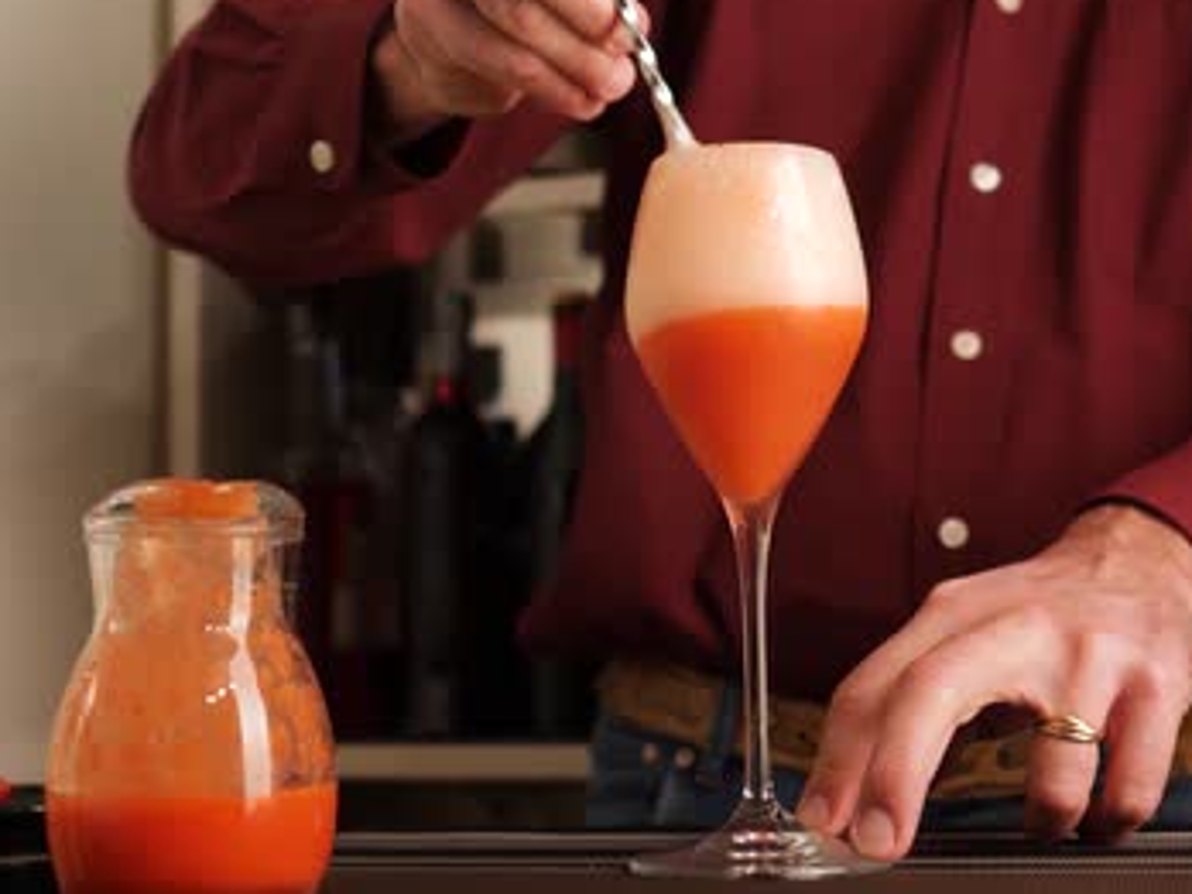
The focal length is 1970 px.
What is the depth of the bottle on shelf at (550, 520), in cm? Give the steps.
Endpoints: (561, 299), (558, 736)
Physical size ≈ 37.7 cm
Apparent size = √((561 − 558)² + (736 − 299)²) = 437 px
Depth = focal length × physical size ÷ apparent size = 1970 × 37.7 ÷ 437 = 170.0 cm
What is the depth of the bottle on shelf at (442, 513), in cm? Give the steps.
Endpoints: (442, 291), (442, 735)
Physical size ≈ 38.2 cm
Apparent size = 735 − 291 = 444 px
Depth = focal length × physical size ÷ apparent size = 1970 × 38.2 ÷ 444 = 169.5 cm
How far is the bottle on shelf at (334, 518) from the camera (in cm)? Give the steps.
Endpoints: (305, 304), (353, 735)
Physical size ≈ 38.5 cm
Apparent size = √((353 − 305)² + (735 − 304)²) = 434 px
Depth = focal length × physical size ÷ apparent size = 1970 × 38.5 ÷ 434 = 174.8 cm
